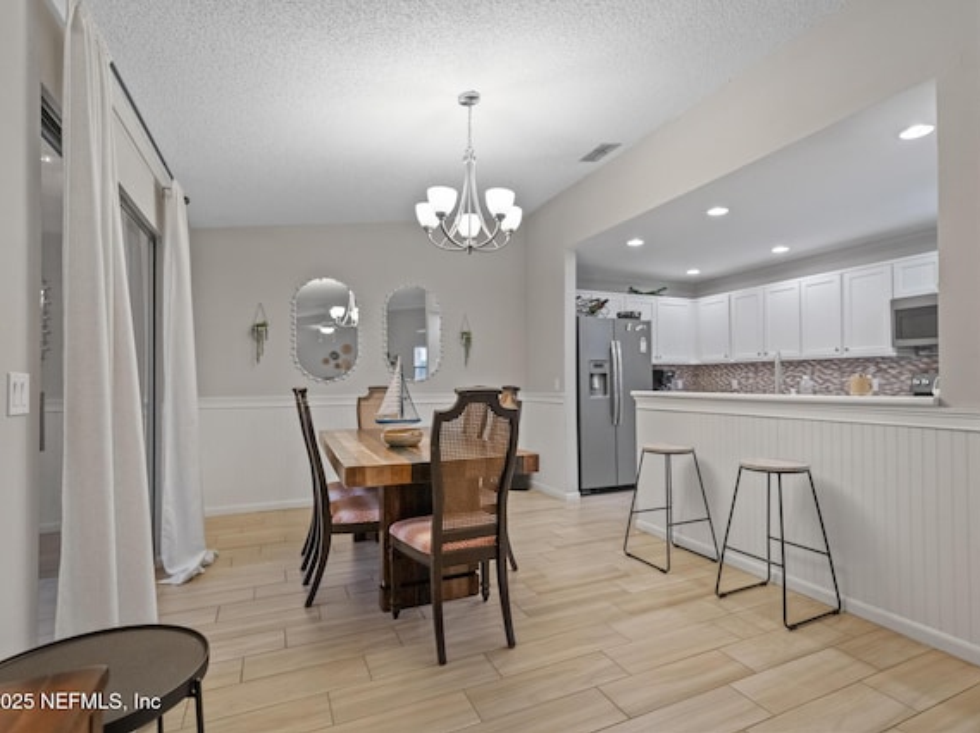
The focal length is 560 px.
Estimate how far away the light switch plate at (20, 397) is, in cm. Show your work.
Opposite edges: (18, 372), (18, 416)
True size ≈ 12.4 cm
Size in the image = 416 − 372 = 44 px
Distance from the camera = focal length × true size / size in the image = 560 × 12.4 / 44 = 157.8 cm
